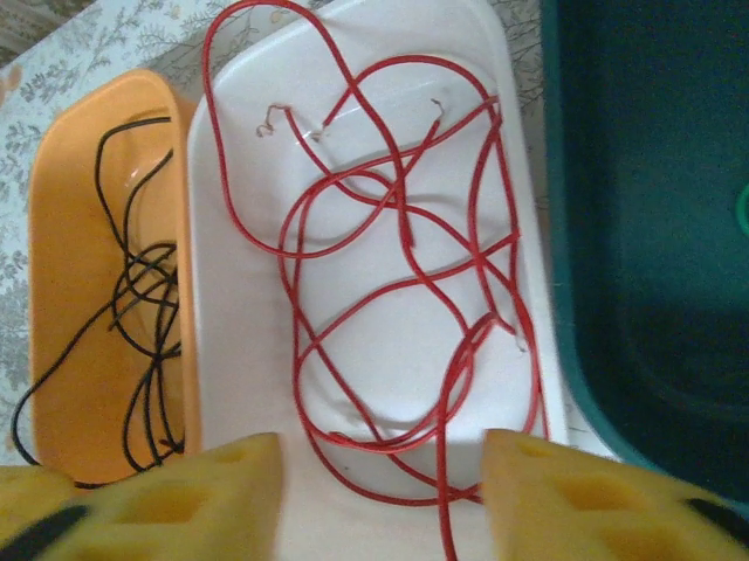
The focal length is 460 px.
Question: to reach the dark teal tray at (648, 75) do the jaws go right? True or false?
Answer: true

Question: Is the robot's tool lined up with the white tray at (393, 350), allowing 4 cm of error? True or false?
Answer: false

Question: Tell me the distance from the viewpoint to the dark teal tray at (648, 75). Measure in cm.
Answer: 18.6 cm

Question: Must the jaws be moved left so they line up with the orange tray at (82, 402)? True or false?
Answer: true

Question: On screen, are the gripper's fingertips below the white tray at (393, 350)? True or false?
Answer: true

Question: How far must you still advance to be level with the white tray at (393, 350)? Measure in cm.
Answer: 13.1 cm

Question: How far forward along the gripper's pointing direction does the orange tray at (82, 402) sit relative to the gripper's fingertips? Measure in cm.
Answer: 18.0 cm

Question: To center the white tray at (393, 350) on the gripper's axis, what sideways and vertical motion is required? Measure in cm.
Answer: 0.8 cm to the right and 6.2 cm down

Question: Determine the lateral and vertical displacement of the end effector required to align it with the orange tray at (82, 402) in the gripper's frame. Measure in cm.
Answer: 20.5 cm to the left and 13.8 cm down

